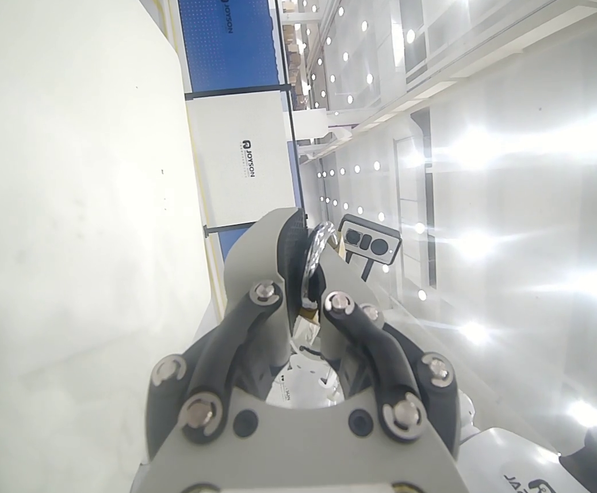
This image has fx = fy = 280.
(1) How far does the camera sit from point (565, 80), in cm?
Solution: ~265 cm.
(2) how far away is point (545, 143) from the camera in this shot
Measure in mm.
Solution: ~2986 mm.
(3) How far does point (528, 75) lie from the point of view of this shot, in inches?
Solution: ~118 in.
